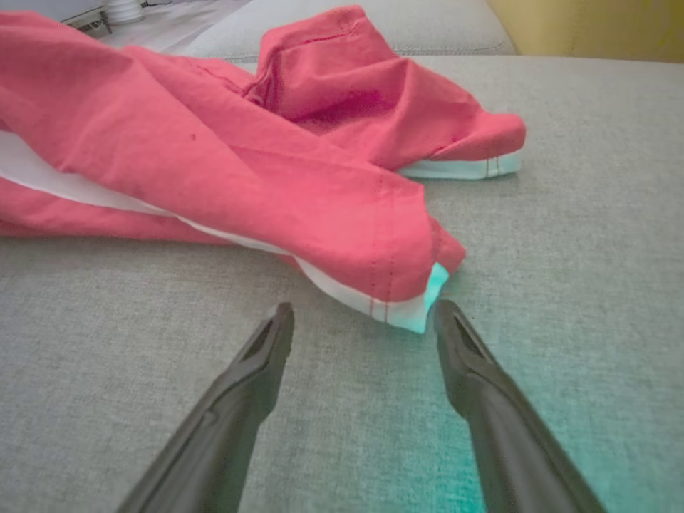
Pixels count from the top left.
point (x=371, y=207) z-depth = 12.8 centimetres
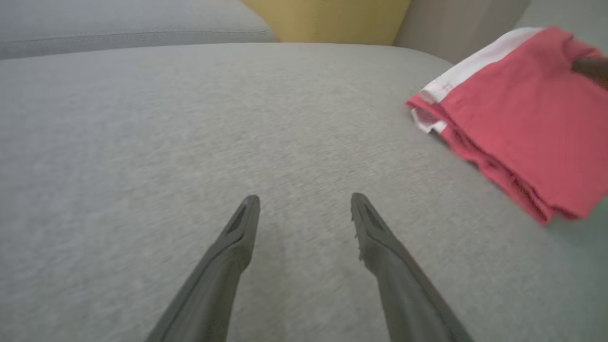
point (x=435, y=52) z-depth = 58.5 centimetres
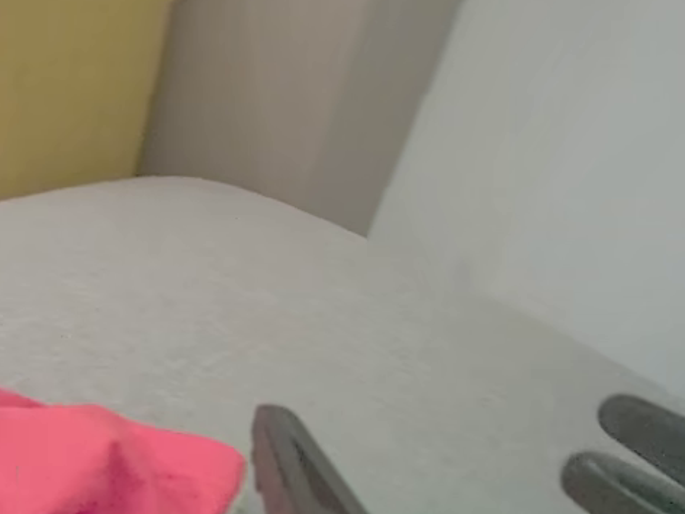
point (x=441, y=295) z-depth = 52.8 centimetres
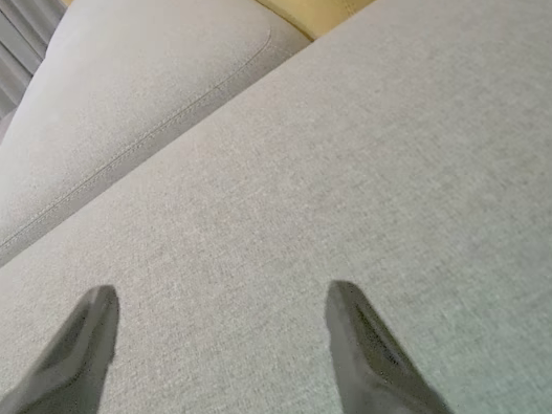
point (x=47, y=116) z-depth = 77.3 centimetres
